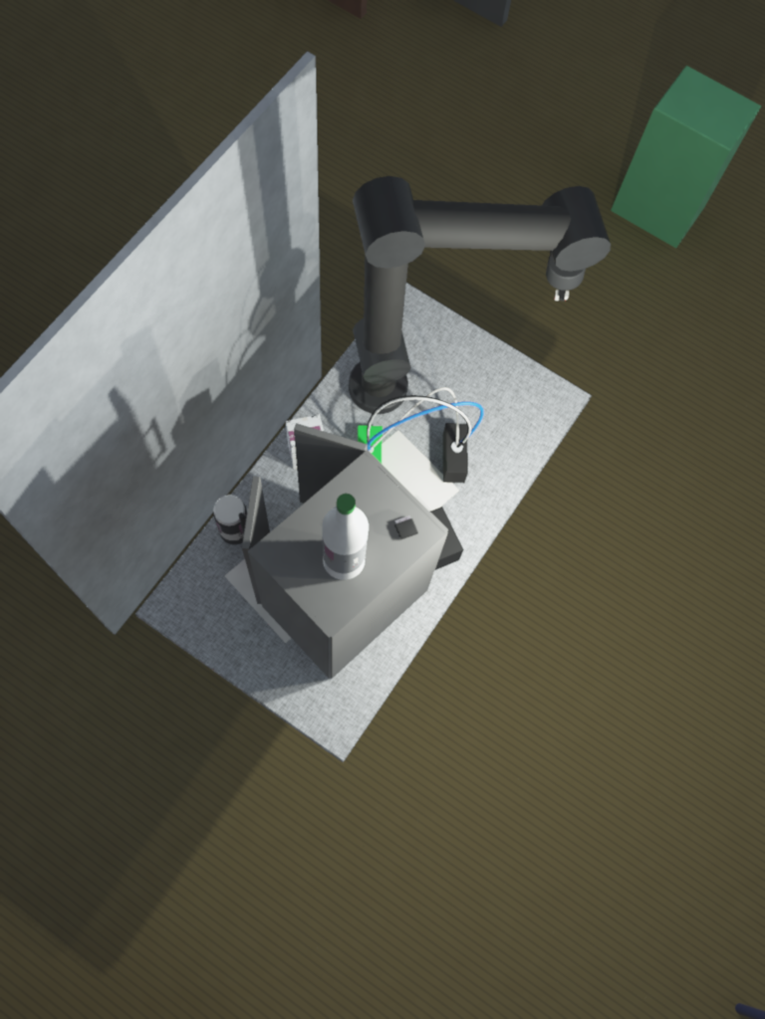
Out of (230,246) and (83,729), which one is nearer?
(230,246)

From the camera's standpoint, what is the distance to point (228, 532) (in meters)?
2.151

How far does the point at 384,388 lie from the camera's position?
2.304m

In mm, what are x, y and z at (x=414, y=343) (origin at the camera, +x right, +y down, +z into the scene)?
(79, -407, 2434)

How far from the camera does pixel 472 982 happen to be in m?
2.711

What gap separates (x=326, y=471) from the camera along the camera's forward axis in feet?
6.711

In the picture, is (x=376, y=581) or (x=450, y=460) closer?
(x=376, y=581)

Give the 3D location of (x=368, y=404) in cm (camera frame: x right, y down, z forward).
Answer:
(-3.4, -24.7, 233.3)

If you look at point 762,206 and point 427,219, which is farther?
point 762,206

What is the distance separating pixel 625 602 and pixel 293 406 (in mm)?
1231

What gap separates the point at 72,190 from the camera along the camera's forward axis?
138.83 inches

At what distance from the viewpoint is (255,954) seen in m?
2.709

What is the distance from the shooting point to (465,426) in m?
2.287

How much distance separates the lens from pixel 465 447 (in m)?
2.269

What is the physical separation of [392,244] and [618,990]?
2134mm

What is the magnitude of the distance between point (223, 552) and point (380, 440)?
435 millimetres

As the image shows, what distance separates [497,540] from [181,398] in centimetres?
118.7
